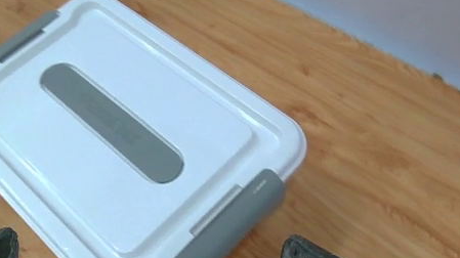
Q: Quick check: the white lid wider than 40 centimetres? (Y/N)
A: N
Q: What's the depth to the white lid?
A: 36.1 centimetres
